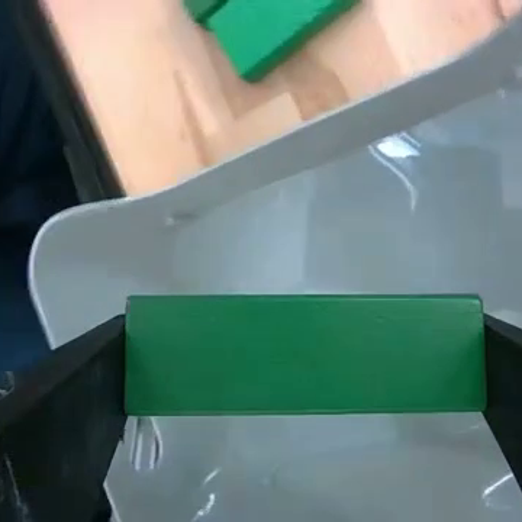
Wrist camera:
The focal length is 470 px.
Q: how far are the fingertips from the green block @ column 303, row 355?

I estimate 0.4 inches.

